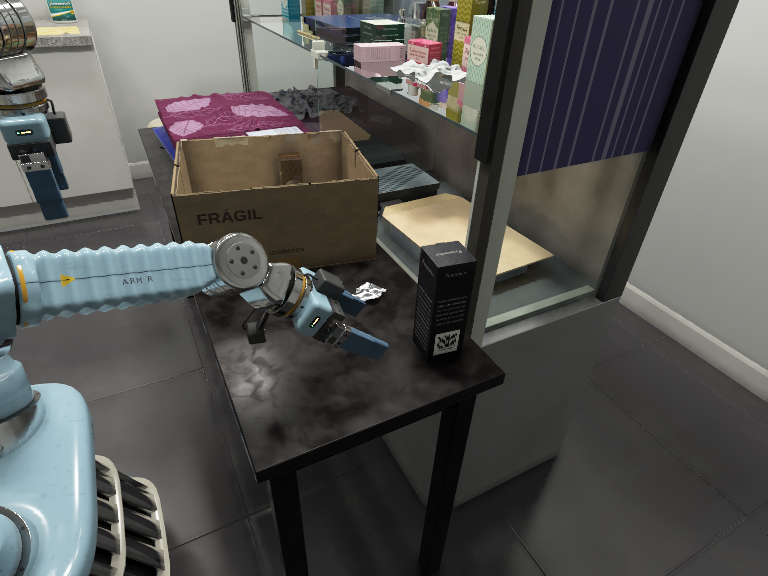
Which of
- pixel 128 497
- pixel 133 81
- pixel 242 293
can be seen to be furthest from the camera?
pixel 133 81

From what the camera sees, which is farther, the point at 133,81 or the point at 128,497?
the point at 133,81

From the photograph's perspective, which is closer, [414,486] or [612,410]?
[414,486]

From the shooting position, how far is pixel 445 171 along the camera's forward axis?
1.59 meters

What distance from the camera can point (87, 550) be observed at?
29.51 inches

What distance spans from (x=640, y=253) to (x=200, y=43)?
8.462ft

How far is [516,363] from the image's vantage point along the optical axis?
1051 millimetres

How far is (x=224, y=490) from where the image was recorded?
1325mm

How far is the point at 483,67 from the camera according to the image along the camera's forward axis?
3.293 ft

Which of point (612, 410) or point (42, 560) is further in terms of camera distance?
point (612, 410)

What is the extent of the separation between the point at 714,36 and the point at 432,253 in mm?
599

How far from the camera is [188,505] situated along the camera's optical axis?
4.221 feet

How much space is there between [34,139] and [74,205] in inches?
86.97

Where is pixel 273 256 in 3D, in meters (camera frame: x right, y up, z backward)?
(-0.217, 0.062, -0.946)

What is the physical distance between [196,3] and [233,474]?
2540 mm

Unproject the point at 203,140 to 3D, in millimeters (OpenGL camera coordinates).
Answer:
(-395, 323, -1055)

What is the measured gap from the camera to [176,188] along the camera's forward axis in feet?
2.79

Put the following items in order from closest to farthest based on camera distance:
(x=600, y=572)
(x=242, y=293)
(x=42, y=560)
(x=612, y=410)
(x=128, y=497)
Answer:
(x=242, y=293), (x=42, y=560), (x=128, y=497), (x=600, y=572), (x=612, y=410)

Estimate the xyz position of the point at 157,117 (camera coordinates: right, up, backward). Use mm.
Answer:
(-1347, 1014, -2870)

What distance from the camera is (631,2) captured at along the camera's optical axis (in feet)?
2.28

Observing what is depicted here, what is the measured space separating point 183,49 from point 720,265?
2.85m

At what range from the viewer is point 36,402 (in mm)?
908

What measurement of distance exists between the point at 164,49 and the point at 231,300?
8.064ft
